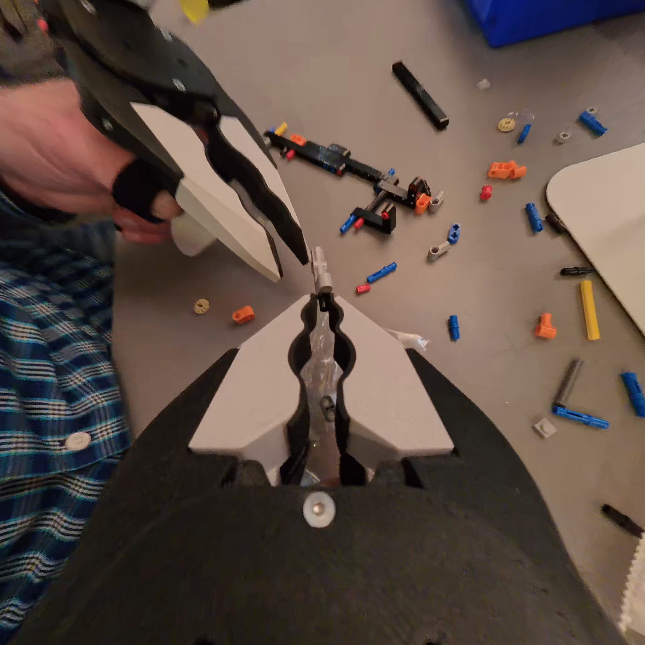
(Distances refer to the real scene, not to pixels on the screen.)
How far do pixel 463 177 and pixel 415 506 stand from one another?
250mm

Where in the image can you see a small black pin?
(323, 303)

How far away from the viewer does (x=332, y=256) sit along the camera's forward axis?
0.715 ft

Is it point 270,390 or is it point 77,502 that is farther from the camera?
point 77,502

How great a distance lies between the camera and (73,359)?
0.625ft

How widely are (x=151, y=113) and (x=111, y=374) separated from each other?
175mm

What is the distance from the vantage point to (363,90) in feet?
0.913

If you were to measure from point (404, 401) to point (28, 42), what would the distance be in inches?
154.76

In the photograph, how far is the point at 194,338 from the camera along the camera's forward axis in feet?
0.701

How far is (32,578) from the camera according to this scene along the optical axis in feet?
0.459

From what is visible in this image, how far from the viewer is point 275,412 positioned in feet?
0.236

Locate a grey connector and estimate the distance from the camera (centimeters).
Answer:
(321,270), 15.5 centimeters

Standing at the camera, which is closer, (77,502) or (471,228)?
(77,502)

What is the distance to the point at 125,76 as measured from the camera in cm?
12.8

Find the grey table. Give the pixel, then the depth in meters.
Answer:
(349, 70), 0.294 meters

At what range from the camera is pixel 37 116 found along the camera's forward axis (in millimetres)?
147

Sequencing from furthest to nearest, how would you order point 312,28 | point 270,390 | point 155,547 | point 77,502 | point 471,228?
1. point 312,28
2. point 471,228
3. point 77,502
4. point 270,390
5. point 155,547

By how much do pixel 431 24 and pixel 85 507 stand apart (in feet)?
1.711

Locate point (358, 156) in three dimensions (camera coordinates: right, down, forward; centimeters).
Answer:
(3.3, -15.2, 24.9)

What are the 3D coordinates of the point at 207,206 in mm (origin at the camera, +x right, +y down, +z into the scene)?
(-57, -58, 135)
